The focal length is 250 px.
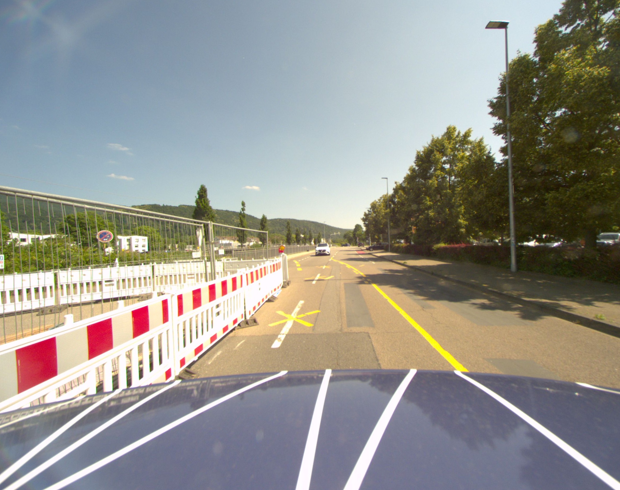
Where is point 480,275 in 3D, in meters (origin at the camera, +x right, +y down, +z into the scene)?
(7.11, 1.28, 9.85)

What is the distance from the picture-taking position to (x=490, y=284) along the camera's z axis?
8.36m

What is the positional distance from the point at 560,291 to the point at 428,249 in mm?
12929

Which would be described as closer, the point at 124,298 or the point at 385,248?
the point at 124,298

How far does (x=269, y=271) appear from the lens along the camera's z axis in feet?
23.8

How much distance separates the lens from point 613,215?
6.12 metres

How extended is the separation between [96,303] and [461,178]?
16294 mm

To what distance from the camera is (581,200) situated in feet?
22.2

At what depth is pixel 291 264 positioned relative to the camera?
2132cm

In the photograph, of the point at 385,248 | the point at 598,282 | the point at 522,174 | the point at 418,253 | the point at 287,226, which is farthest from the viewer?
the point at 287,226

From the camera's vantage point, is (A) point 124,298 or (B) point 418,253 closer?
(A) point 124,298

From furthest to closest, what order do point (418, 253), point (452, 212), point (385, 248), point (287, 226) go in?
point (287, 226), point (385, 248), point (418, 253), point (452, 212)

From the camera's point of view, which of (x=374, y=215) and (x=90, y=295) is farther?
(x=374, y=215)

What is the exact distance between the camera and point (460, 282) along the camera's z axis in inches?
357

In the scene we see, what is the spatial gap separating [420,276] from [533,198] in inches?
213

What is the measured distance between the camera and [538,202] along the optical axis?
31.5 feet

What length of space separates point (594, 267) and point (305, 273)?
1144 centimetres

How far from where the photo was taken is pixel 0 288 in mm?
6881

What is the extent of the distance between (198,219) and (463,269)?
17.5 meters

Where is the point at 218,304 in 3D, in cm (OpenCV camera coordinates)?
(-147, 96, 420)

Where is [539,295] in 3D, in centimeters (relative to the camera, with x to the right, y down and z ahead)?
(649, 142, 657)

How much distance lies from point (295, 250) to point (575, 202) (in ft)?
120

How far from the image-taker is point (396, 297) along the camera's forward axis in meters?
7.42
